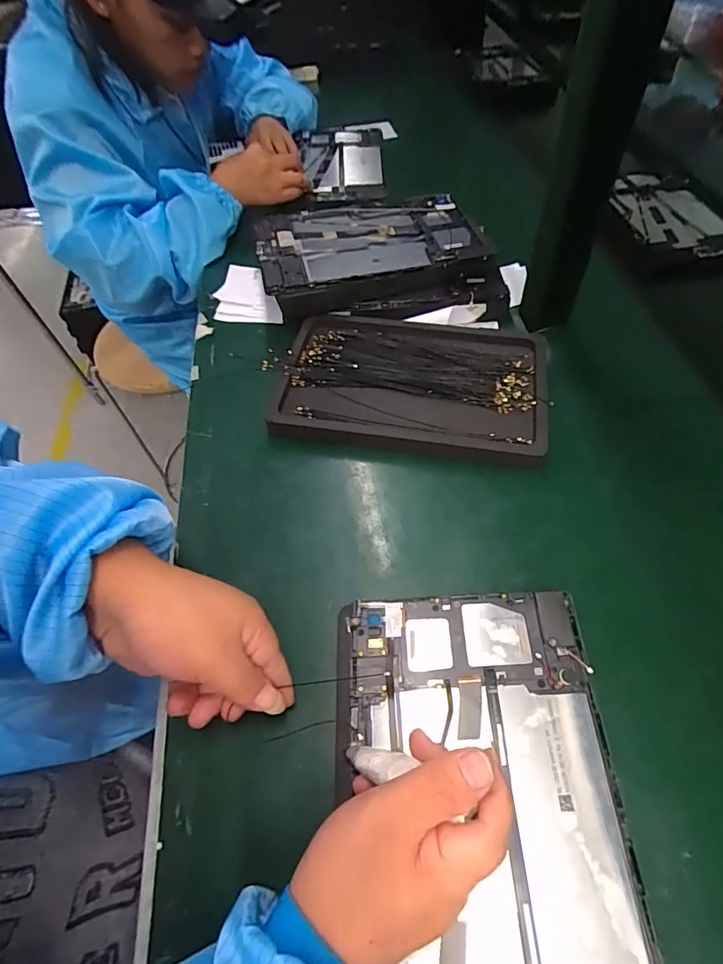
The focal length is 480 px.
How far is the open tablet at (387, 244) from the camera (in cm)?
53.3
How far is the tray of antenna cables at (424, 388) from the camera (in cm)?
45.6
